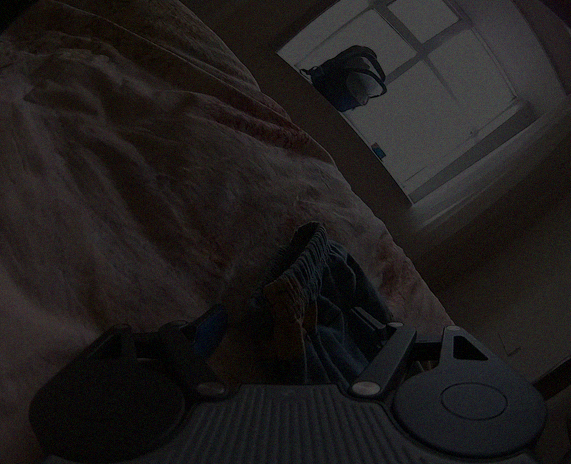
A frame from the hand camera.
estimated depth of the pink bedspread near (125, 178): 0.12 m
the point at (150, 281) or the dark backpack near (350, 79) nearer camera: the point at (150, 281)
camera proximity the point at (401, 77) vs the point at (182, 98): the point at (182, 98)
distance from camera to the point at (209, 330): 0.11 m
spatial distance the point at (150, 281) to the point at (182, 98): 0.15 m
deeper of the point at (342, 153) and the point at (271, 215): the point at (342, 153)
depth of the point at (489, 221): 1.28 m
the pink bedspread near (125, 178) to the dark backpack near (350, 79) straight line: 1.52 m
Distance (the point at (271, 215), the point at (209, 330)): 0.12 m
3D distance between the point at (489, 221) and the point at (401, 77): 1.32 m
